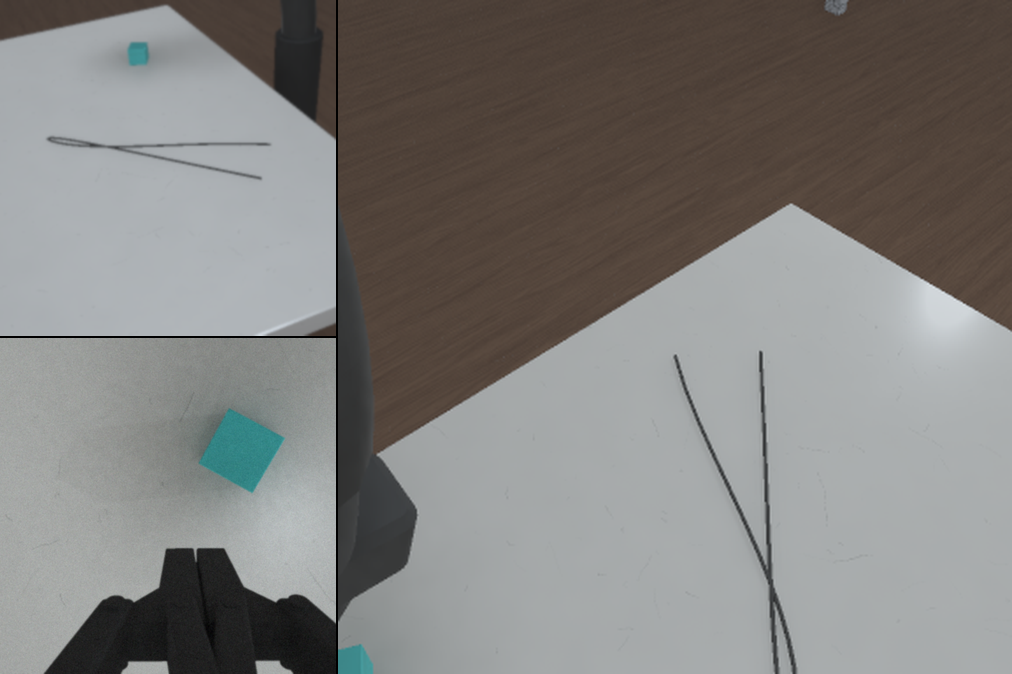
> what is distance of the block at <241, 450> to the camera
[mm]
Roughly 218mm
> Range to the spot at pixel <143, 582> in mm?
Roughly 272mm
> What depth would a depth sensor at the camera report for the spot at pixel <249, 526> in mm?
Roughly 256mm
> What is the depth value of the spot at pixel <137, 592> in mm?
Roughly 274mm
